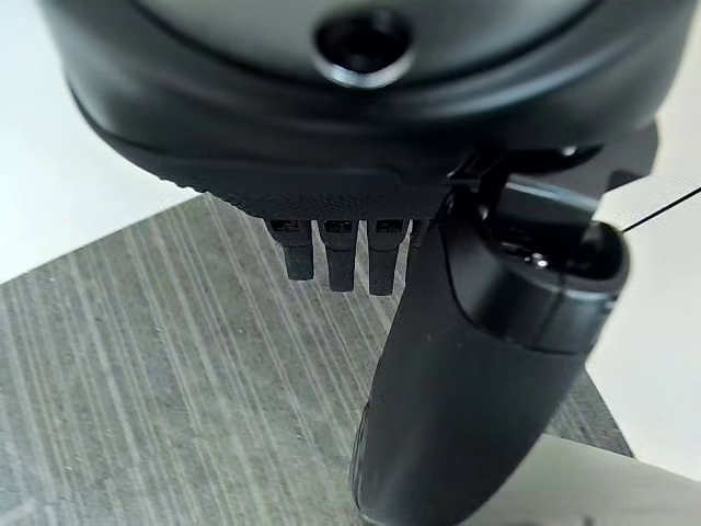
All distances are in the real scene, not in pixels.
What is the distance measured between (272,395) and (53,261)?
0.467 meters

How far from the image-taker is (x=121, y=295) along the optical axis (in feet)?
1.898

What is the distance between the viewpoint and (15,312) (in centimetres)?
57.6

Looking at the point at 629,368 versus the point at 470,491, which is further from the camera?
the point at 629,368

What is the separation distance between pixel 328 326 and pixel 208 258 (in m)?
0.250

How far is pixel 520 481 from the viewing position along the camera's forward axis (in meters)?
0.124

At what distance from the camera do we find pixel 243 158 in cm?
5.6

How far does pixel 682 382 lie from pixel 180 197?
81.8 centimetres

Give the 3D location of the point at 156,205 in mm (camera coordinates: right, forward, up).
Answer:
(-403, 633, 139)

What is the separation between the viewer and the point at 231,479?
0.536m

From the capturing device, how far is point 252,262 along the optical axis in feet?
1.959

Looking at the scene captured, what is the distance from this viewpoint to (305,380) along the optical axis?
562mm

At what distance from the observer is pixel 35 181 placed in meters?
0.493

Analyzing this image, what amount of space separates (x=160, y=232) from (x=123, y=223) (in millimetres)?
99

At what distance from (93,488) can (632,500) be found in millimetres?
718

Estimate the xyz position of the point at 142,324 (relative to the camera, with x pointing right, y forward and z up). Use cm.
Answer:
(-38.3, 56.8, -8.0)

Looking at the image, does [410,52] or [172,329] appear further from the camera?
[172,329]

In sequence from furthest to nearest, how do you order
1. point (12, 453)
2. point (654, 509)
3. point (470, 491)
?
point (12, 453)
point (654, 509)
point (470, 491)

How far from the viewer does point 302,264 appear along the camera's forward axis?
0.150 m

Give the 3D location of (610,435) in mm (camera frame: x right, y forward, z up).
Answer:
(395, 534, -254)

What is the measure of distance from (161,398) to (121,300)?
18.5cm

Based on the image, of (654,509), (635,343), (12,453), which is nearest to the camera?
(654,509)

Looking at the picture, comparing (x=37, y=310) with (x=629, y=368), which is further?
(x=37, y=310)
